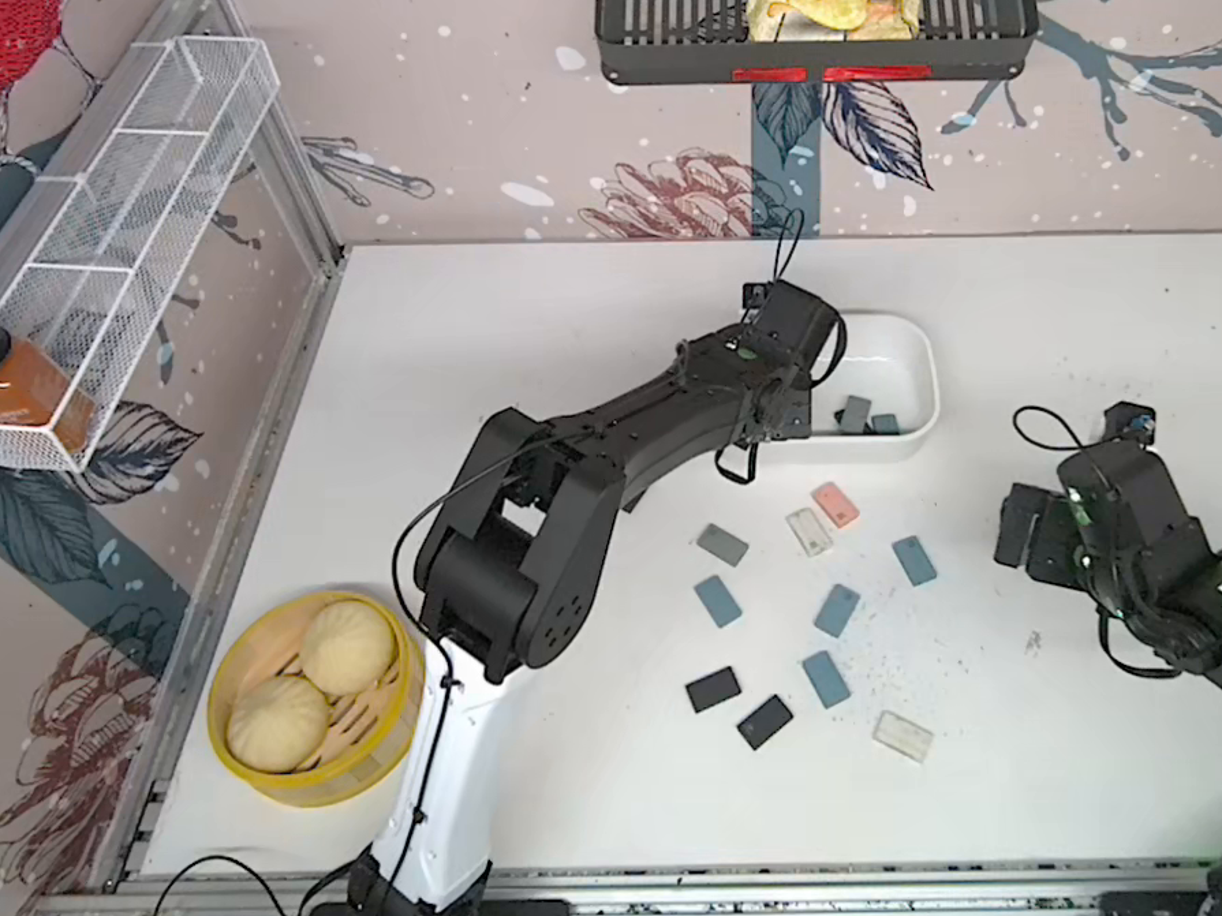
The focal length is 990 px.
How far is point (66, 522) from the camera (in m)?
0.82
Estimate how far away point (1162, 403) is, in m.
1.08
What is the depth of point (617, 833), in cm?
81.2
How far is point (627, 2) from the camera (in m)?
0.96
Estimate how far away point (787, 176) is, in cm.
122.8
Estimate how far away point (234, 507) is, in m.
1.06
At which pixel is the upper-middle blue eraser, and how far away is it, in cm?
(911, 553), 95.8 cm
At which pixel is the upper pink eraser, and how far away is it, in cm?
(841, 512), 98.2 cm
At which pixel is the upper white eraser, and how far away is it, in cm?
(813, 537), 96.4 cm
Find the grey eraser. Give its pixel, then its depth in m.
(716, 541), 0.962 m
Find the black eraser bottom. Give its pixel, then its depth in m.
(769, 718), 0.855 m
